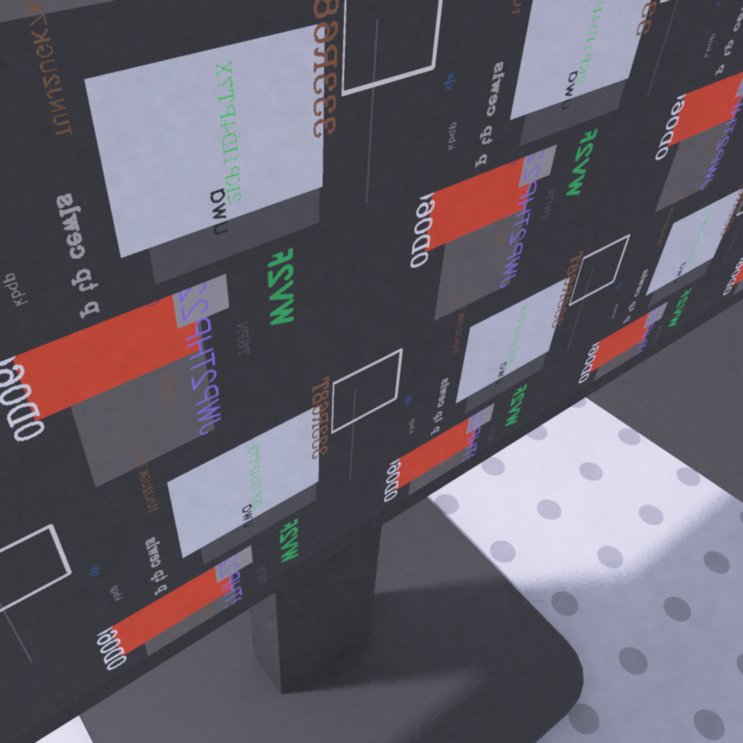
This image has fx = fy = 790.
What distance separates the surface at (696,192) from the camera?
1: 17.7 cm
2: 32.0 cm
2: 32.0 cm
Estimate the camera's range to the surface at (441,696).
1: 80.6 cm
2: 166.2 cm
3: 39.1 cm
3: 39.1 cm
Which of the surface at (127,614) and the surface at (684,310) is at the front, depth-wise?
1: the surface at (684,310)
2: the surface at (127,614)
2: the surface at (127,614)
